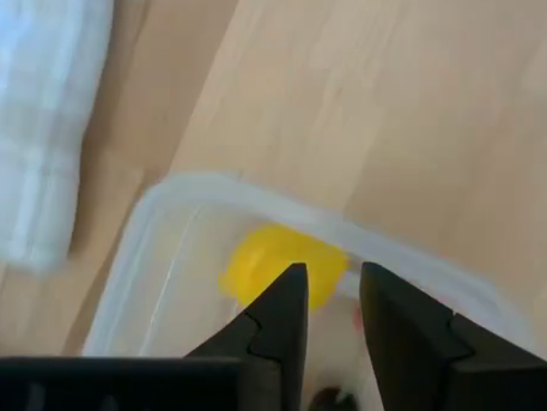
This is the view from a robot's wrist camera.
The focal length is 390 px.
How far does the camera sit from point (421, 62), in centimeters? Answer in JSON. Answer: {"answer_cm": 17.7}
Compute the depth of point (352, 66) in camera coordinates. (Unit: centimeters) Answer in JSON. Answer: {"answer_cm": 18.4}
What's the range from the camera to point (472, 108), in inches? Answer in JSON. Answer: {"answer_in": 6.8}
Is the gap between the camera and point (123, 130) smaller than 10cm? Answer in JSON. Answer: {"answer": false}
